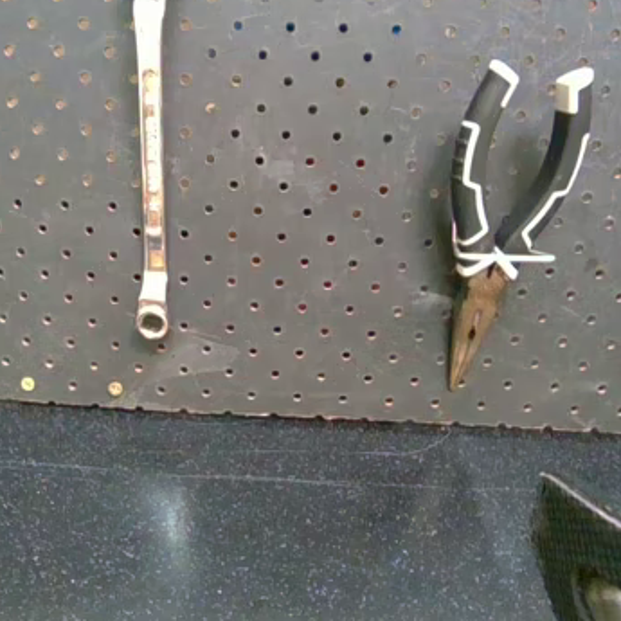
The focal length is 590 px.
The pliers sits 23 cm from the gripper's fingertips.
